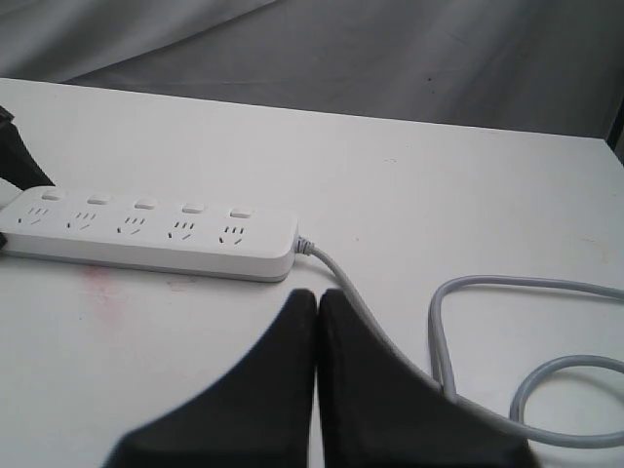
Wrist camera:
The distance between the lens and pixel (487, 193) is 52.4 cm.
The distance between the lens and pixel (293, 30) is 115.4 cm.
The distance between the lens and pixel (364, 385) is 7.3 cm.
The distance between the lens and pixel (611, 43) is 110.3 cm.
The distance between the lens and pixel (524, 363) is 33.5 cm.
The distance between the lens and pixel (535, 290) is 40.0 cm.
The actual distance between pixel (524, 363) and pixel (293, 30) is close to 100.0 cm.
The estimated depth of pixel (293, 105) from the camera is 126.1 cm.
